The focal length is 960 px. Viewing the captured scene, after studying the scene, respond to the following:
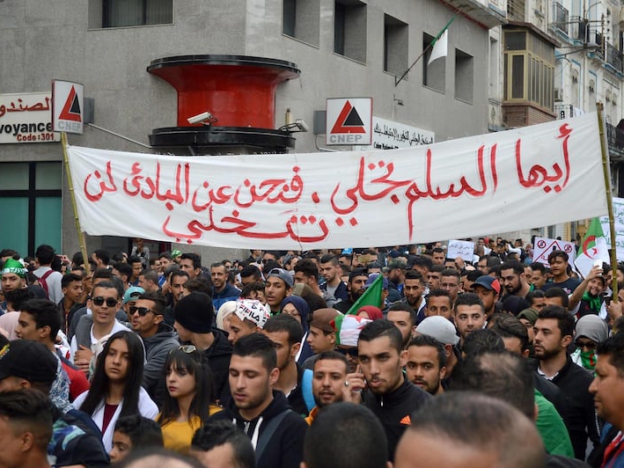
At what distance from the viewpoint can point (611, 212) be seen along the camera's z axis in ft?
24.7

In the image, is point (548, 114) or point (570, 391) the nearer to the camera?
point (570, 391)

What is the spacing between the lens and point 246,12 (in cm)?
1970

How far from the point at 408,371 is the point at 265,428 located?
113 cm

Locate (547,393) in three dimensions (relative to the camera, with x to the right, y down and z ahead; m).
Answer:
(1.36, 0.92, 5.54)

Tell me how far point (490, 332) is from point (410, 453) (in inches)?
146

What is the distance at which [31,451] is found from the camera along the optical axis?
12.6 ft

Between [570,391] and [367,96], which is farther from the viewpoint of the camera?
[367,96]

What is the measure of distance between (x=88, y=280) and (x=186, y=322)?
306 centimetres

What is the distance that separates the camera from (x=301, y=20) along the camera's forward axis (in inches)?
868

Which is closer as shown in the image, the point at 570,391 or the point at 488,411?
the point at 488,411

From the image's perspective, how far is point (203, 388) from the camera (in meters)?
5.28

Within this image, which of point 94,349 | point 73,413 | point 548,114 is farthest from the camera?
point 548,114

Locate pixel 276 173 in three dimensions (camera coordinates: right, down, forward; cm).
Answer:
(-33, -56, 891)

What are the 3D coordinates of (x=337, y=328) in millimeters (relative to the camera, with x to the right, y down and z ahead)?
(170, 631, 6390)

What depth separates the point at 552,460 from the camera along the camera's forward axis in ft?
10.6

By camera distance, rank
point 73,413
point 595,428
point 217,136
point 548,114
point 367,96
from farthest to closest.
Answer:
point 548,114
point 367,96
point 217,136
point 595,428
point 73,413

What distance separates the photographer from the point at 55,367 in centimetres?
466

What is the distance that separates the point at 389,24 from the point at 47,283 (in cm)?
1741

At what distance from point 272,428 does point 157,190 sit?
202 inches

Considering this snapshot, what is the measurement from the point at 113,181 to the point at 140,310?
2.53 m

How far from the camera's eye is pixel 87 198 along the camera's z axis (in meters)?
9.43

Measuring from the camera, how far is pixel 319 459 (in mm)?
2975
